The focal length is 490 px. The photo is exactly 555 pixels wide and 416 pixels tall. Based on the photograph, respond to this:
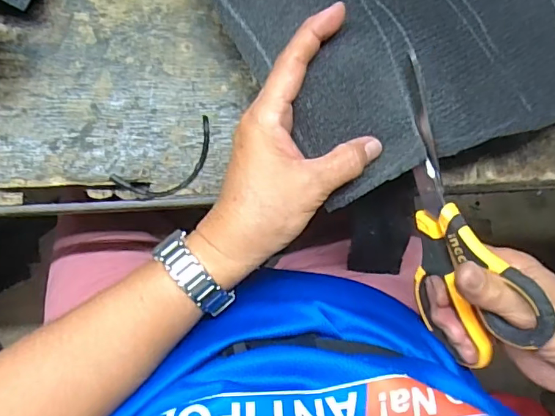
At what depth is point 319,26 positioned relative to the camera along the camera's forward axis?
0.921 feet

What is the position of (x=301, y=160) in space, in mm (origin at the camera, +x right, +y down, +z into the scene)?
(14, -28, 282)

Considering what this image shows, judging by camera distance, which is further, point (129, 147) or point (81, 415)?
point (129, 147)

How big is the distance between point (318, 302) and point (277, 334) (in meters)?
0.033

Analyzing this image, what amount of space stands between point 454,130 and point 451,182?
76 mm

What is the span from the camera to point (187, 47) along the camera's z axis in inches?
14.31

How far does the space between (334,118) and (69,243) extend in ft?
0.991

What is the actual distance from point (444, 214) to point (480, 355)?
0.097 meters

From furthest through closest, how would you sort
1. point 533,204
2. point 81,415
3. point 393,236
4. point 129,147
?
point 533,204, point 393,236, point 129,147, point 81,415

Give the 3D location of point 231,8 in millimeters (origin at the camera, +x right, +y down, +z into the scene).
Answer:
(-29, -126, 309)

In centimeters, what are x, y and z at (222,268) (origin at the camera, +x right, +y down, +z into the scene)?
(-3.1, 3.4, 27.7)

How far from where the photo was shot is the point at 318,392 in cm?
23.3

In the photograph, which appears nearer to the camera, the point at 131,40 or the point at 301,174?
the point at 301,174

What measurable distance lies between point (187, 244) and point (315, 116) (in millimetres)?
111

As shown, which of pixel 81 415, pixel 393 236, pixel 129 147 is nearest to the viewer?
pixel 81 415

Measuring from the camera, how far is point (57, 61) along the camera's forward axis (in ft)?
1.155

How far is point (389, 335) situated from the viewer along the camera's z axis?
30.8 cm

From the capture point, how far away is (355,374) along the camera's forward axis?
9.20 inches

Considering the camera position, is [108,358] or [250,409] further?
[108,358]

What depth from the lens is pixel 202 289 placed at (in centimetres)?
27.5

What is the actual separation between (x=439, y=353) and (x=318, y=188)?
0.147 metres

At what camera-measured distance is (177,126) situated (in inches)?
14.15

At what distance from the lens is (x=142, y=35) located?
1.179 feet
